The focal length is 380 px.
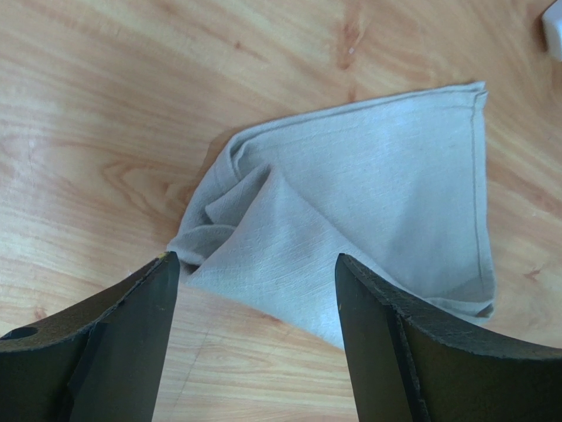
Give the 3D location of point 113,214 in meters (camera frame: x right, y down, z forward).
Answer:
(-0.084, 0.002, 0.185)

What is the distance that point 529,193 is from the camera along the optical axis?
331mm

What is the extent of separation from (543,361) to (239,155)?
0.579 feet

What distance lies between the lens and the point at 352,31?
0.730ft

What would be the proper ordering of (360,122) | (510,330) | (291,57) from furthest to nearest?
(510,330) > (360,122) > (291,57)

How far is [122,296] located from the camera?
0.094m

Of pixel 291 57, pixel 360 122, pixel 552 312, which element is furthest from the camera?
pixel 552 312

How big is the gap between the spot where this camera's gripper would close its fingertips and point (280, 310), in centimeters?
7.2

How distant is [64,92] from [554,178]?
1.245ft

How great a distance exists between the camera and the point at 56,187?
0.562 feet

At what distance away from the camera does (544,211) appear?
347 mm

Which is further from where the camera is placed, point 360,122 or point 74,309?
point 360,122

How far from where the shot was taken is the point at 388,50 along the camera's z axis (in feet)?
0.777

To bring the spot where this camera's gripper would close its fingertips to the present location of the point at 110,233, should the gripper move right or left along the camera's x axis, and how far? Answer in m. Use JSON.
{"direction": "left", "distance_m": 0.077}

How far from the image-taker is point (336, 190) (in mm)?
241

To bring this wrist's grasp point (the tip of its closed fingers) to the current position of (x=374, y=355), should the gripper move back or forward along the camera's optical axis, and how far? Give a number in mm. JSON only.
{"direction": "back", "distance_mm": 48}

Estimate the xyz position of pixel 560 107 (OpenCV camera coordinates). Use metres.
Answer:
(0.229, -0.085, 0.324)

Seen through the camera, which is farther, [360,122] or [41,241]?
[360,122]

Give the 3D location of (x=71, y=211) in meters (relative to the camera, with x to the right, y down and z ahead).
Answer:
(-0.101, 0.000, 0.176)

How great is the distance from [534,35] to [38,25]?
0.324m

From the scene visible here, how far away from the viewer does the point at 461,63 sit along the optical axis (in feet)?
0.870

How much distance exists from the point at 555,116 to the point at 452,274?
15.6cm

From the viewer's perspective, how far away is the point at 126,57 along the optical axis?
0.173 meters

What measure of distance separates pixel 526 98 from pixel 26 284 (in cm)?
35.8

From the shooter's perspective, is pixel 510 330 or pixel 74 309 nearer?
pixel 74 309

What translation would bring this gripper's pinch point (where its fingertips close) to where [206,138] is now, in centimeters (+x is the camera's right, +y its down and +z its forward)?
(-3.0, -5.8, 4.9)
